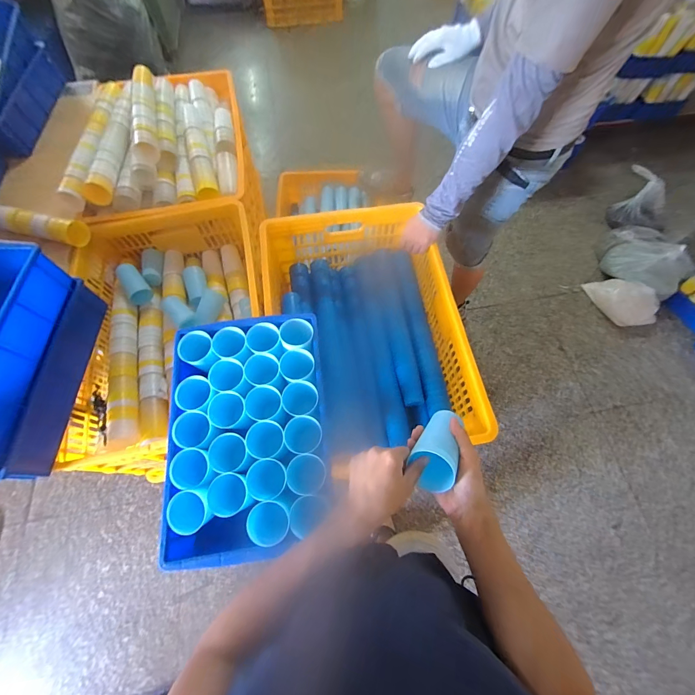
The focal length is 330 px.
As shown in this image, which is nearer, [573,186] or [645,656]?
[645,656]

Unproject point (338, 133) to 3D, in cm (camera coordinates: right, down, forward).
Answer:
(-5.0, -123.7, 189.9)

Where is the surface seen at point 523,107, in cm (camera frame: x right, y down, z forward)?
(31.5, -42.9, 58.8)

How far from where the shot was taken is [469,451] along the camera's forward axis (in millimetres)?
441

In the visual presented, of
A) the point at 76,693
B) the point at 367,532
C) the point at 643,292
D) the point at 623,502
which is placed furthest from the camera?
the point at 643,292

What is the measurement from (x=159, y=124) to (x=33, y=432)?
32.95 inches

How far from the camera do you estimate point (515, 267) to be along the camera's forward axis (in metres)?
1.66

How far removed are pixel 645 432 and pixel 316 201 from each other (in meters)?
1.70

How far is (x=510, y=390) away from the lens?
1.45 metres

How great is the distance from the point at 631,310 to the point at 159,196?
6.150 ft

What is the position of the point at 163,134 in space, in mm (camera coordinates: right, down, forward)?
(-511, -592, 912)

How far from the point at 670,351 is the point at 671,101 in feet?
4.43

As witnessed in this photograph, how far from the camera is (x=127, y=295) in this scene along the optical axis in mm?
864

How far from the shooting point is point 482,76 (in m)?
0.74

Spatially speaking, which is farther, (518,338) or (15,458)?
(518,338)

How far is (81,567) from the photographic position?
1142mm

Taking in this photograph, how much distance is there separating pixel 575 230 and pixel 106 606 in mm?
2524

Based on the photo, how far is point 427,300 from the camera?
0.94 meters

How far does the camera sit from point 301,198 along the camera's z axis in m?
1.48

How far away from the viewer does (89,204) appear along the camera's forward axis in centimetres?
83.4

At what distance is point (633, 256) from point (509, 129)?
132.1cm

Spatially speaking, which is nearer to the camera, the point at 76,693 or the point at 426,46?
the point at 426,46

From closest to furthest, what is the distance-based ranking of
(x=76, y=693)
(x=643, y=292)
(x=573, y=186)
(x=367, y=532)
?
1. (x=367, y=532)
2. (x=76, y=693)
3. (x=643, y=292)
4. (x=573, y=186)
